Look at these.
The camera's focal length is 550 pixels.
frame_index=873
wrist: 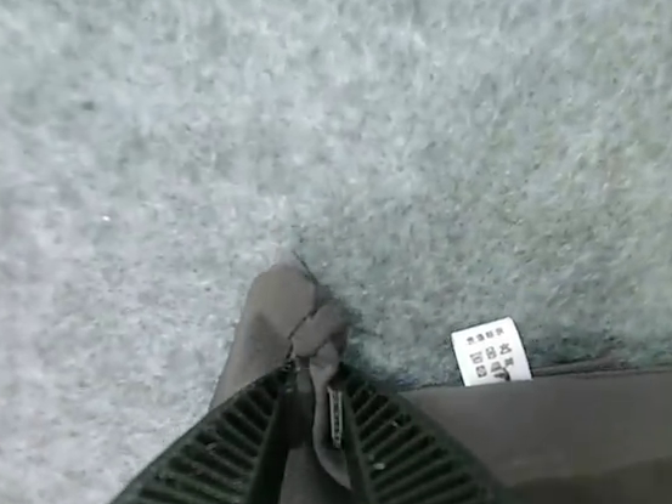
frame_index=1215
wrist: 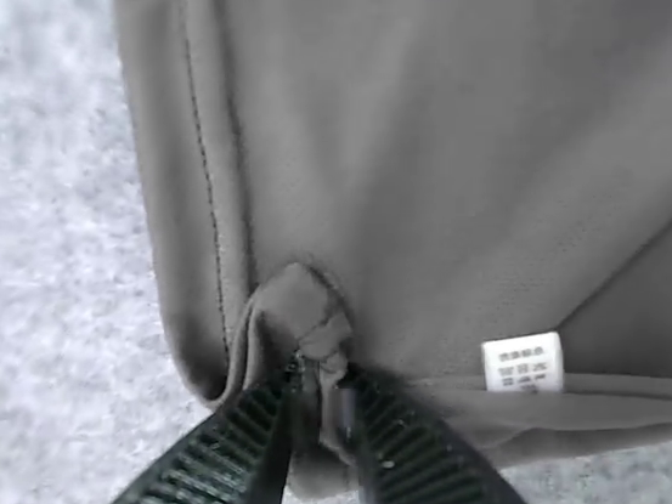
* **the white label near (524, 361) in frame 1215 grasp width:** 1.7 centimeters
